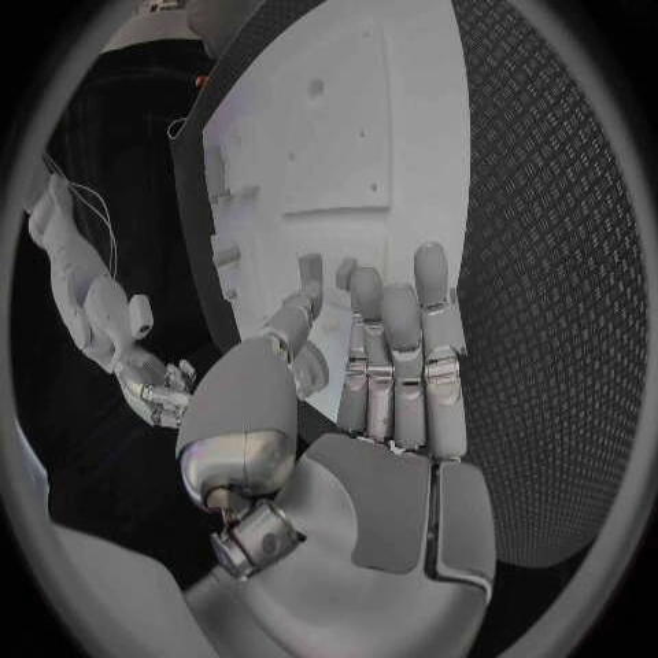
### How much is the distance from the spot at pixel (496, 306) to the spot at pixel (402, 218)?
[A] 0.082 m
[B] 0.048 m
A

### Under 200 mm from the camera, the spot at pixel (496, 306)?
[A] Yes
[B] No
A

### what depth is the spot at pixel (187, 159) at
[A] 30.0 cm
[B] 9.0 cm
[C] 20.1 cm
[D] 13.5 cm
A

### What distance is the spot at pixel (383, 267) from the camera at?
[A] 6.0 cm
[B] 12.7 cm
B

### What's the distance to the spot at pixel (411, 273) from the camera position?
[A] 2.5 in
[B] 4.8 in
B

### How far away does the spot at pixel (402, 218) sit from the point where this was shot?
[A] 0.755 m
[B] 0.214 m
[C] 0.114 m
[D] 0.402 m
C

